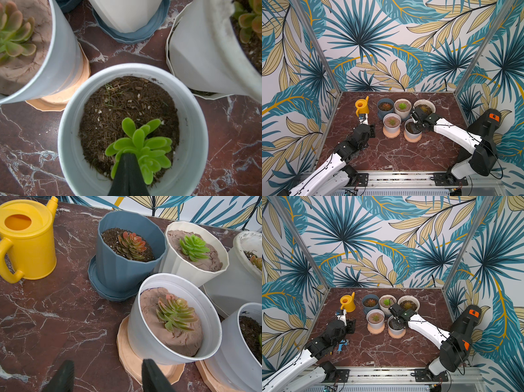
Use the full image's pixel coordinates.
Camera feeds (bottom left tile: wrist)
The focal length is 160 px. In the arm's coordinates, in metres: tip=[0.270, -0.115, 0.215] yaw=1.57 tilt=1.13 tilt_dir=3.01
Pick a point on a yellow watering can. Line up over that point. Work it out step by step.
Yellow watering can: at (26, 243)
Where the gripper would land: (75, 388)
Error right in the image ~ -0.112 m
Error up in the image ~ 0.185 m
Image right, in the arm's axes = (cos(yaw), sin(yaw)) = (cos(1.57), sin(1.57)) = (0.001, 1.000)
Image up, in the arm's axes = (-sin(yaw), cos(yaw)) = (-1.000, 0.001)
Move = error right * image right + error up * image up = -0.112 * (0.001, 1.000) + 0.185 * (-1.000, 0.001) = (-0.185, -0.112) m
New position = tip + move = (0.270, -0.115) + (-0.185, -0.112) = (0.085, -0.227) m
Length of the move = sqrt((-0.185)**2 + (-0.112)**2) = 0.216 m
Already lined up (within 0.02 m)? 0.216 >= 0.02, so no
